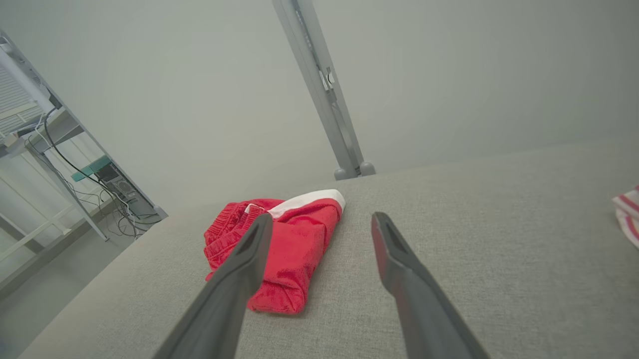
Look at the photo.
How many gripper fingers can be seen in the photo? Two gripper fingers can be seen.
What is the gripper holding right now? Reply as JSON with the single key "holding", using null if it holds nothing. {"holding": null}
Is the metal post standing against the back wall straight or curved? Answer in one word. Straight
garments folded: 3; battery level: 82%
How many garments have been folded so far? 3 garments
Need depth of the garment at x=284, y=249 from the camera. 0.238 m
